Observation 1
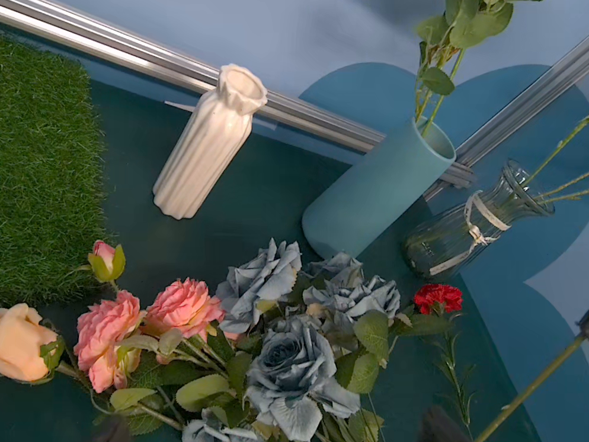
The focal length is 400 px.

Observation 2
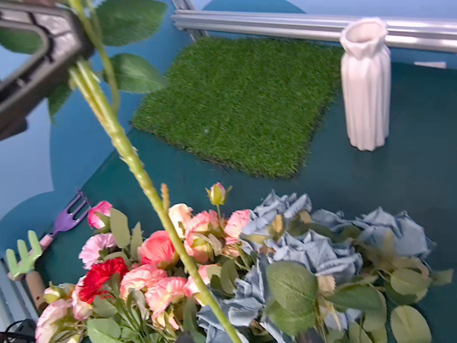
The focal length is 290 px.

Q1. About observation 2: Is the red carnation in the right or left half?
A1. left

